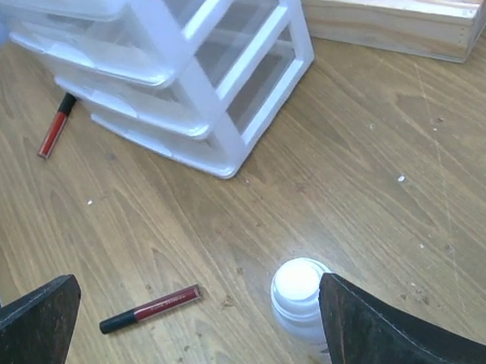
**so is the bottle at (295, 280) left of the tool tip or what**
No.

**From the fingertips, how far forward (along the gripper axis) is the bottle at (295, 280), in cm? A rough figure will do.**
3

